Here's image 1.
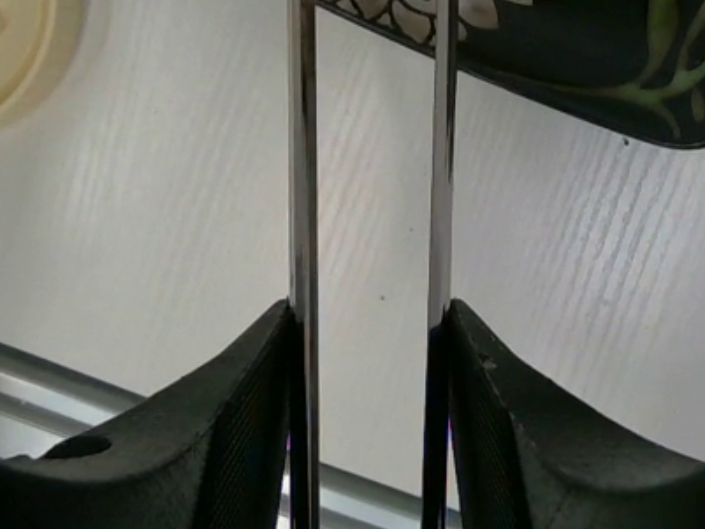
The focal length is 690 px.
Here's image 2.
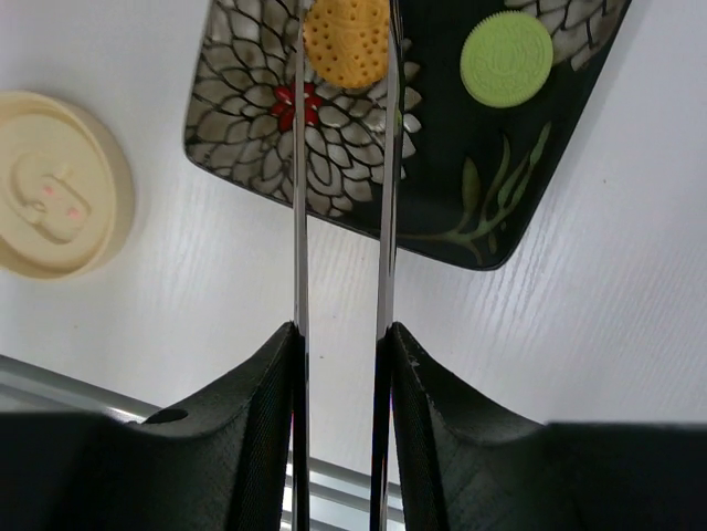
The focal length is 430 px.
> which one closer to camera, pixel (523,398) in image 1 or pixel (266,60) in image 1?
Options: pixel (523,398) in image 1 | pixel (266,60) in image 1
pixel (523,398) in image 1
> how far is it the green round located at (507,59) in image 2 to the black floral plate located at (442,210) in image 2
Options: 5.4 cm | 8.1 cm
8.1 cm
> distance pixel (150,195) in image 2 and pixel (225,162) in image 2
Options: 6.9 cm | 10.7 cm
6.9 cm
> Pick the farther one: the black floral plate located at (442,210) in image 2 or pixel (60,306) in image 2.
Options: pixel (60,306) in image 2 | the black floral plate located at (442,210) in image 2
pixel (60,306) in image 2
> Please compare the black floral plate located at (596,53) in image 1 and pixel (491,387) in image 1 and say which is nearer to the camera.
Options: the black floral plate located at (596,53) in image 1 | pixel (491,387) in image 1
pixel (491,387) in image 1
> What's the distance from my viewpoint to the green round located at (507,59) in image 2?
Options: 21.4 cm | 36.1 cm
21.4 cm
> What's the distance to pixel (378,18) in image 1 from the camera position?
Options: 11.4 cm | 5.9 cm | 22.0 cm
22.0 cm
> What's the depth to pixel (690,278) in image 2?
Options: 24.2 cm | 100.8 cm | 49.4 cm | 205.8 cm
24.2 cm
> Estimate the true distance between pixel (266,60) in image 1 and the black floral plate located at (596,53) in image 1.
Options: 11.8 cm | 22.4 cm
11.8 cm
